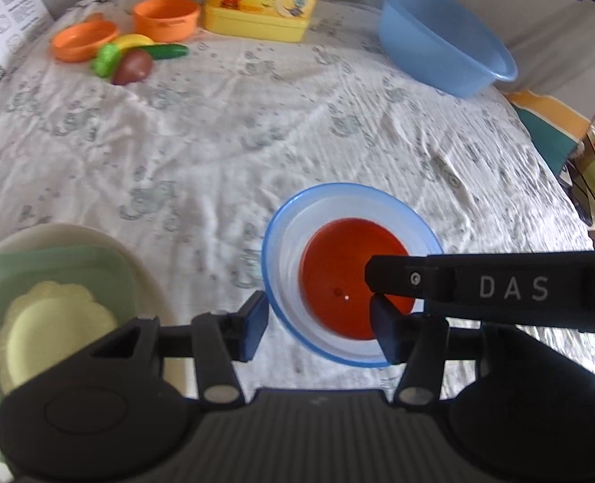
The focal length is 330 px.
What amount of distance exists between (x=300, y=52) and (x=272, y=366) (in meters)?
0.388

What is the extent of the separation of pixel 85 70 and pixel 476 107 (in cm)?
58.0

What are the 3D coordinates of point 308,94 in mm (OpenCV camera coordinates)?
(11, -167, 351)

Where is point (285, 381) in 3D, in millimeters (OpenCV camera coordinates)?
(-8, 89, 197)

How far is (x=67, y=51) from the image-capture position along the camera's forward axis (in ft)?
0.893

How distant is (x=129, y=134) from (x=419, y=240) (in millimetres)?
256

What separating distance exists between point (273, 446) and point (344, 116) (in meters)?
0.357

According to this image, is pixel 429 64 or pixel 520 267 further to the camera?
pixel 429 64

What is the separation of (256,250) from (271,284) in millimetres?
99

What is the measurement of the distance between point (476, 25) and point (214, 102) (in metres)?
0.536

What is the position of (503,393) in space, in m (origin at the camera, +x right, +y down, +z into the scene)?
(0.043, 0.033, 0.055)

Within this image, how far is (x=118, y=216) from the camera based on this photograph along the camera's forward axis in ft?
0.733

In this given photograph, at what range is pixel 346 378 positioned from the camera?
0.680 ft

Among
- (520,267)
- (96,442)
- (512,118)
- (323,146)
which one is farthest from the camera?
(512,118)

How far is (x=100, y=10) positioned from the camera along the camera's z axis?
0.351m

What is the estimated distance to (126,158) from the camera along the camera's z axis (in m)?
0.249

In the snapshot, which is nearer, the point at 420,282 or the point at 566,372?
the point at 566,372

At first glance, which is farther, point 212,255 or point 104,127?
point 104,127

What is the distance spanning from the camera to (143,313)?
17.9 centimetres

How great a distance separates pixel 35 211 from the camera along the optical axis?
0.203 m

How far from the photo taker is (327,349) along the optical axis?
138mm

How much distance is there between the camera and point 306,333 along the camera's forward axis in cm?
14.0

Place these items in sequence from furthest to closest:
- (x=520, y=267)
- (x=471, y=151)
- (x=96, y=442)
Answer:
(x=471, y=151) > (x=520, y=267) > (x=96, y=442)
